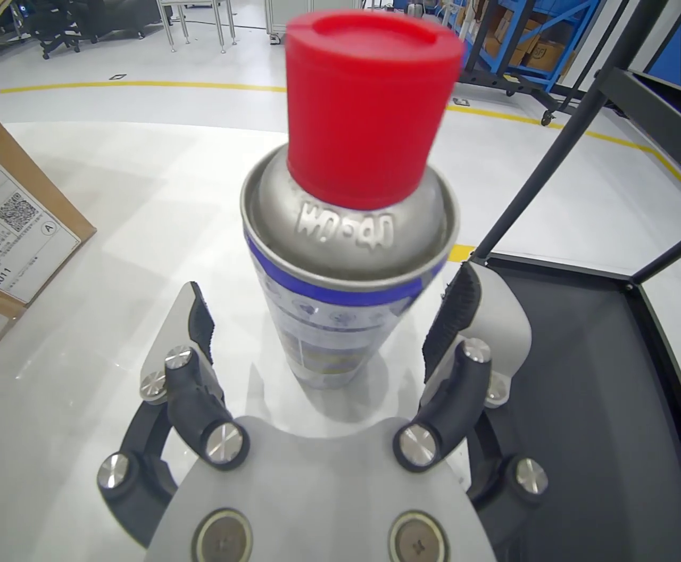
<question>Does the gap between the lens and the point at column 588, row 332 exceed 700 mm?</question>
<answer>no</answer>
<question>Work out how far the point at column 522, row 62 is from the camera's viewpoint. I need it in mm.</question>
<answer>2443 mm</answer>
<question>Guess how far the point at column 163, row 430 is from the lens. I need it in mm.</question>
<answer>76 mm</answer>
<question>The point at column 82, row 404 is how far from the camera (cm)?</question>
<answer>17 cm</answer>
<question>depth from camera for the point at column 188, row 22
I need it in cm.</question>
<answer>315 cm</answer>
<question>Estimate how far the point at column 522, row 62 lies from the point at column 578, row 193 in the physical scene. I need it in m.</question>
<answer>2.19 m</answer>
